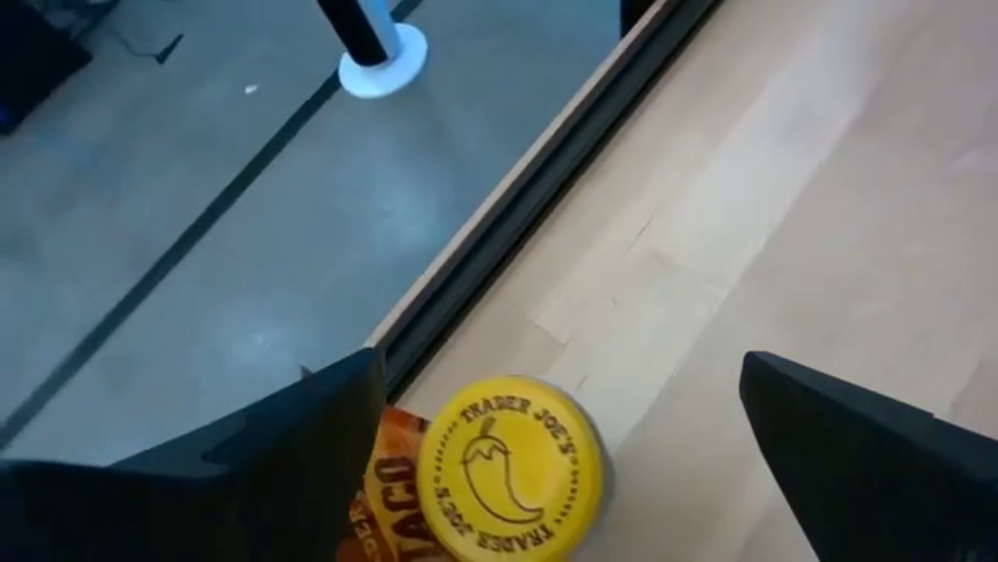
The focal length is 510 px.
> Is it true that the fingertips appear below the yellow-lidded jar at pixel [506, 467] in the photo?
no
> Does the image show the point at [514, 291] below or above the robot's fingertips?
above
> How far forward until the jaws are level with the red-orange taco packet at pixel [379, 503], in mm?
16
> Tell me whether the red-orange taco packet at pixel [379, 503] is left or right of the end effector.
left
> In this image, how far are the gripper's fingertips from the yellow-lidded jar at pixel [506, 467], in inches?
1.2
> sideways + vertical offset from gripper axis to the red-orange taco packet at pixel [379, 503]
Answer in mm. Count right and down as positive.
[-45, 51]
